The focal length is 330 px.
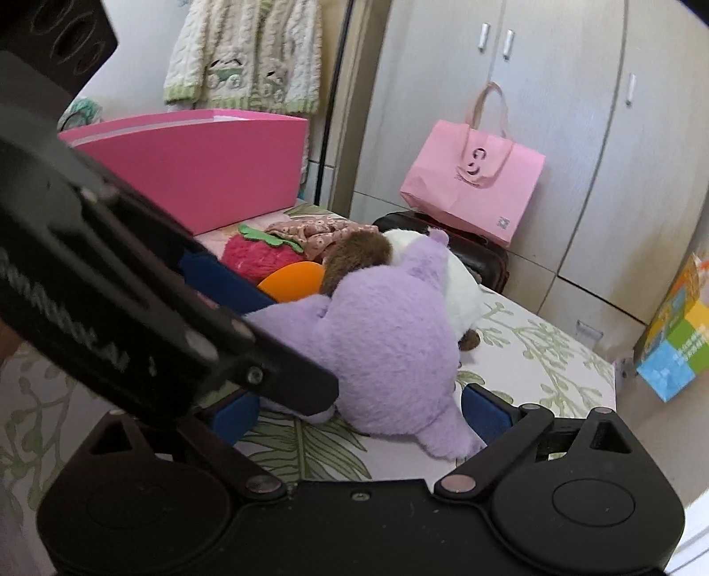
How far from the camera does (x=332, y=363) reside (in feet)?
0.40

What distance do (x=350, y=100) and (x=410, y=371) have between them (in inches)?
47.60

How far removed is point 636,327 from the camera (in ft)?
2.35

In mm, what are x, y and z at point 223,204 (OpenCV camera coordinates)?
(-134, -105, 290)

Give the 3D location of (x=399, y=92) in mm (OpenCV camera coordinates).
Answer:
(115, -657, 826)

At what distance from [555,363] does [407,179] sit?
2.252ft

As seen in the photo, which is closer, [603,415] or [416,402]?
[603,415]

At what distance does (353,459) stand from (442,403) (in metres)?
0.04

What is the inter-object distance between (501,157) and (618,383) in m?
0.69

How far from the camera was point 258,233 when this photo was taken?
0.22 metres

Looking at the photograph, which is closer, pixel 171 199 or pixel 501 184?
pixel 171 199

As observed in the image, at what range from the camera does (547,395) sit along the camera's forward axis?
0.623ft

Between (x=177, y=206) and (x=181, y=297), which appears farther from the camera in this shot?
(x=177, y=206)

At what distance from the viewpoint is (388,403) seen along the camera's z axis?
12.4cm

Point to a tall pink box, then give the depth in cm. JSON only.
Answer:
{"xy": [199, 168], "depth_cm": 24.6}

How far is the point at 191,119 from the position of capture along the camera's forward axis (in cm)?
37.2

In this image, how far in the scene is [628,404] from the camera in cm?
61.7

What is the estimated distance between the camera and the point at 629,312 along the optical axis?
714 mm
